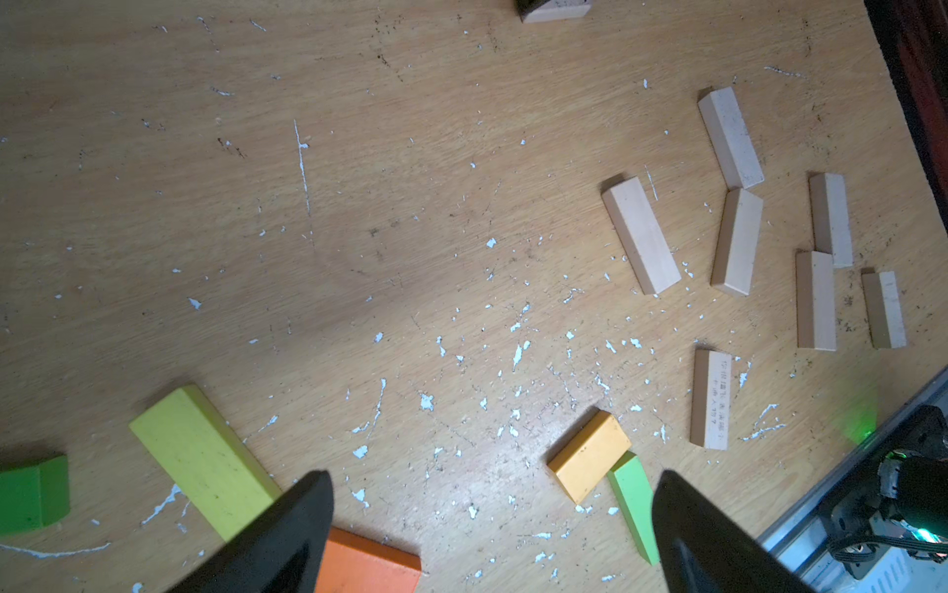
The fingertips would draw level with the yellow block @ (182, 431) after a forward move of 0.07 m.
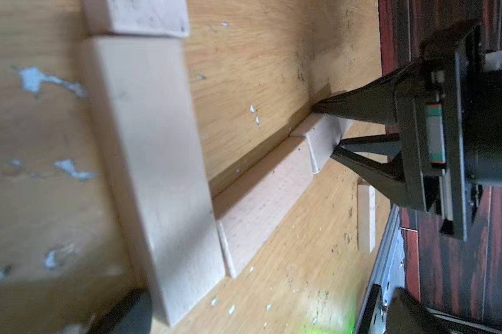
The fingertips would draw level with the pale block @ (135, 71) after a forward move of 0.02 m.
